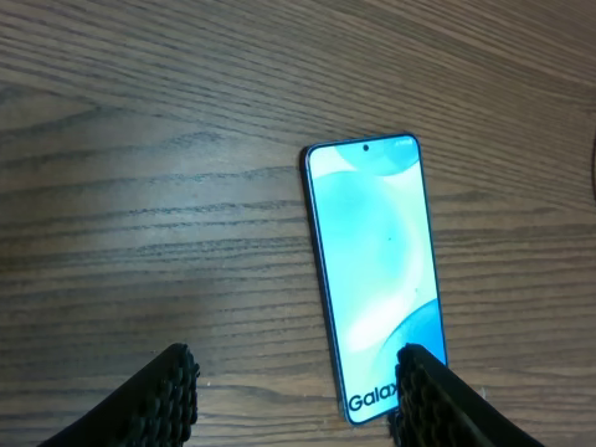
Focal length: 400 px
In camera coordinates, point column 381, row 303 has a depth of 23.3 cm.
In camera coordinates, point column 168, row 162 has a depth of 19.1 cm.
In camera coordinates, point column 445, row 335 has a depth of 25.5 cm.
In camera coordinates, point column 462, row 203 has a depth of 26.9 cm.
